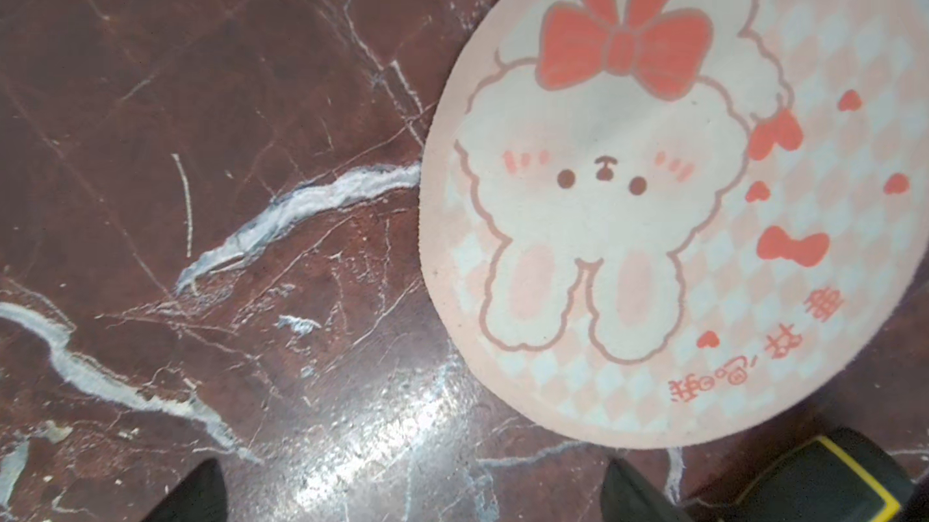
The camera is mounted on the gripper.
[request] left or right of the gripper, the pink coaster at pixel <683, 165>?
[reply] right
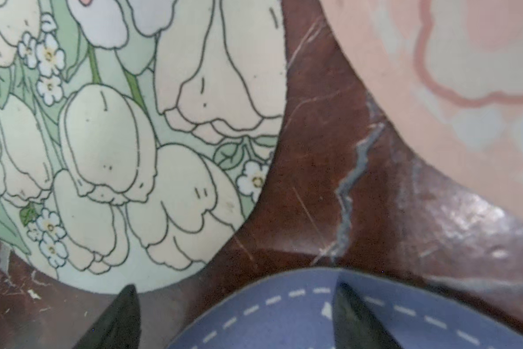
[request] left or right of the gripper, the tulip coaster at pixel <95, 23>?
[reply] left
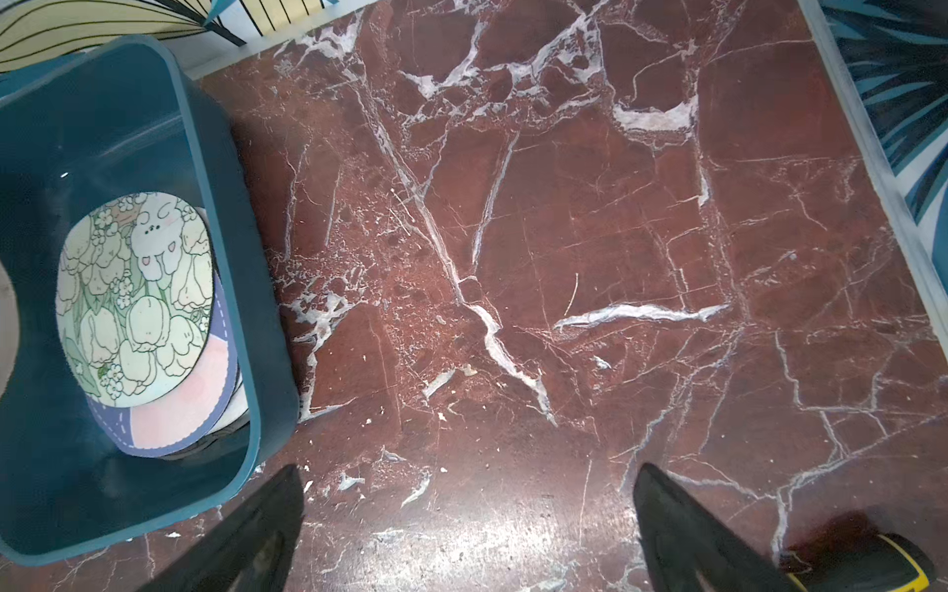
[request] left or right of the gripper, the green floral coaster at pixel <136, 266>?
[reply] left
